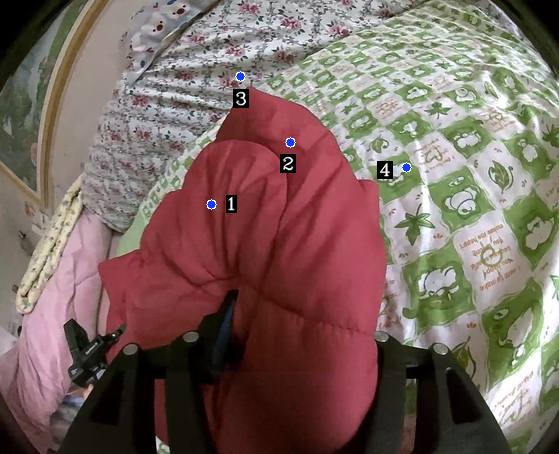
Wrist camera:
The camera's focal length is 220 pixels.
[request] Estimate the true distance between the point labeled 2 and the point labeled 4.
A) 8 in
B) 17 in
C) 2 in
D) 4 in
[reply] D
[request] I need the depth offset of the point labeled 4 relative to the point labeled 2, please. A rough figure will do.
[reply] 1 in
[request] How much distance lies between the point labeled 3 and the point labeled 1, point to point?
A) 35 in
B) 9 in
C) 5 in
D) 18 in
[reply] D
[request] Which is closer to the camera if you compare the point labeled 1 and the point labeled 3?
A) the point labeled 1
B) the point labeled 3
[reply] A
